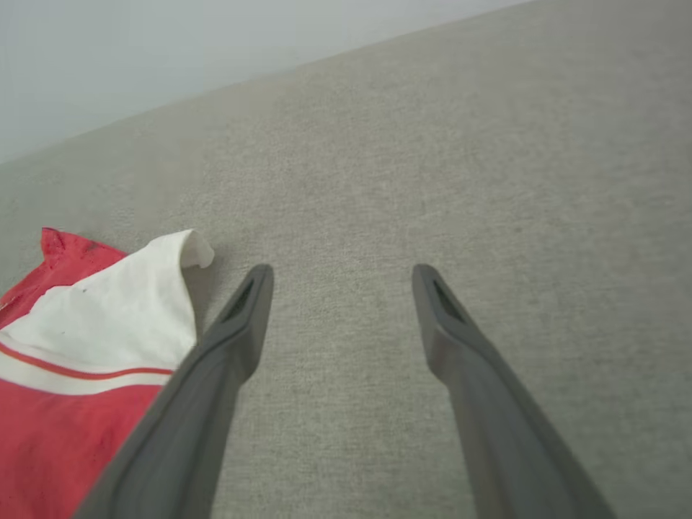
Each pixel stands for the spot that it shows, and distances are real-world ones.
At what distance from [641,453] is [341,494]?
11.8 cm

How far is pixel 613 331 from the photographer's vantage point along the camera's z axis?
15.0 cm

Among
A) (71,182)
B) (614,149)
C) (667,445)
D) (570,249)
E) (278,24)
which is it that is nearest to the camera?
(667,445)

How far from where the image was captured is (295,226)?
0.223 meters

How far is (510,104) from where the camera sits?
0.774 feet

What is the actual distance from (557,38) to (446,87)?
10.1 cm

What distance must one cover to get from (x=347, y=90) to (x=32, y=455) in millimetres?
309

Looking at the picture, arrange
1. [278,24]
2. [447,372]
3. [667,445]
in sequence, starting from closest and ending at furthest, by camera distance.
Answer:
[447,372] → [667,445] → [278,24]

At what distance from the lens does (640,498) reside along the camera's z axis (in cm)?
12.3

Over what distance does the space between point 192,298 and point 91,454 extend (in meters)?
0.093

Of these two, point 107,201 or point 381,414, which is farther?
point 107,201

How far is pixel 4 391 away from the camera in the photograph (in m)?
0.159

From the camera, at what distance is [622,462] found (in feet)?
0.423

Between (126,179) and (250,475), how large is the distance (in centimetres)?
27.8

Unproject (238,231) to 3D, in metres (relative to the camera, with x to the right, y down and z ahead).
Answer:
(-0.072, -0.019, 0.233)

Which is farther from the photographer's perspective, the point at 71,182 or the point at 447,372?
the point at 71,182

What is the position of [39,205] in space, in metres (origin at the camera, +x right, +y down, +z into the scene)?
(-0.310, -0.055, 0.338)

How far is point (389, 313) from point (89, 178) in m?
0.337

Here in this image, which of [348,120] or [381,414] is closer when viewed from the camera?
[381,414]

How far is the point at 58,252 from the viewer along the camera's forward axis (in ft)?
0.858

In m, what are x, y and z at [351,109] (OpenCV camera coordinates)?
(0.004, -0.120, 0.279)

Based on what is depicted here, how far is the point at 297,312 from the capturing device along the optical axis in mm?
190

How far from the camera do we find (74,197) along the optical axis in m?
0.324
